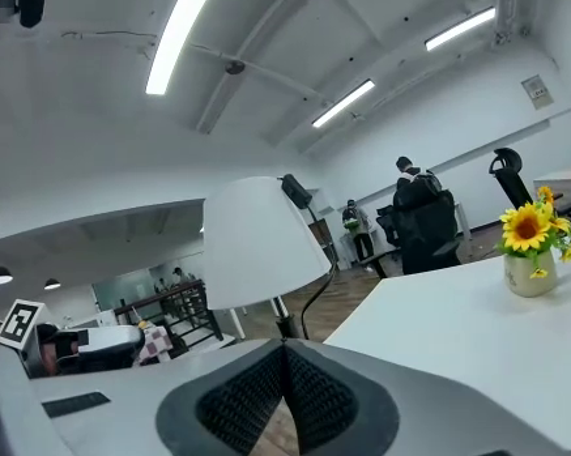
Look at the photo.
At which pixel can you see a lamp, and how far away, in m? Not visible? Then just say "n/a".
(258,243), 0.25 metres
